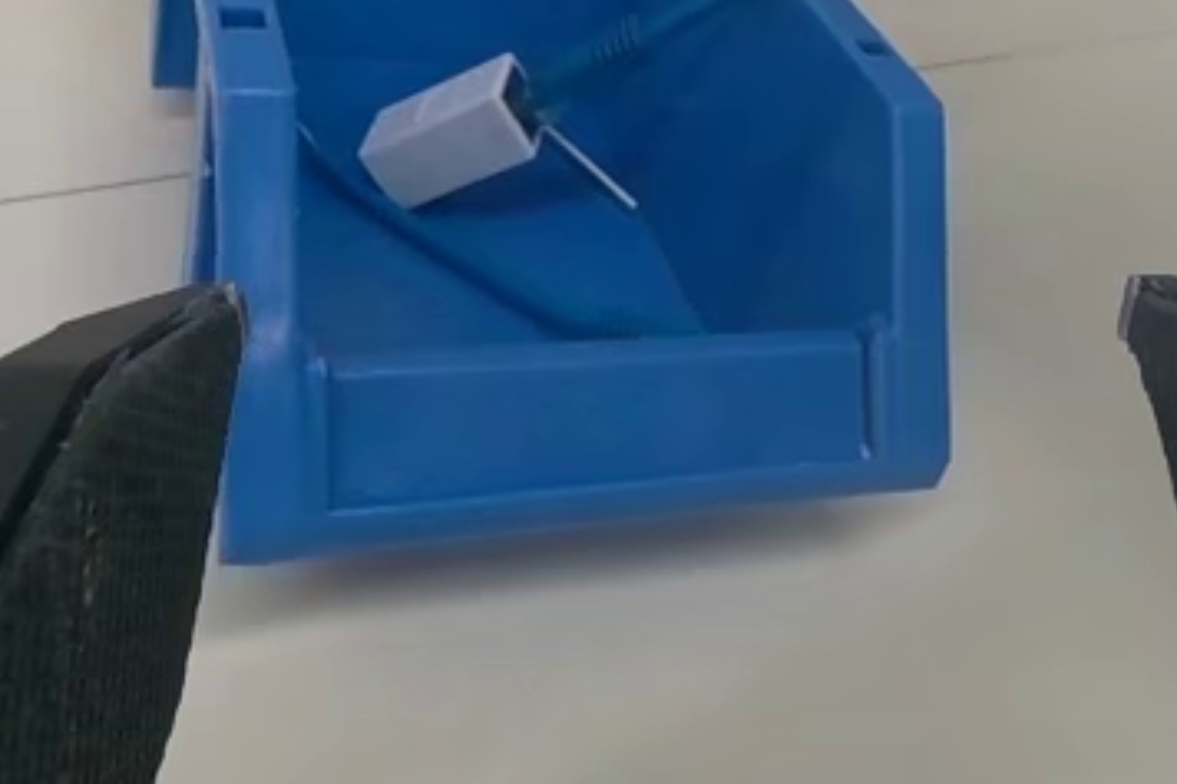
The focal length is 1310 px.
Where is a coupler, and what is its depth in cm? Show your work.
Pixel: (457, 130)
Opposite edges: (370, 174), (523, 104)
Size in the image = √((523 − 370)² + (174 − 104)²) = 168 px
Actual size ≈ 3.9 cm
Depth = focal length × actual size / size in the image = 1310 × 3.9 / 168 = 30.4 cm
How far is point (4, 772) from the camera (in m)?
0.062
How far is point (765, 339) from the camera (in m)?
0.217
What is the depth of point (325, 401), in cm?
18.6
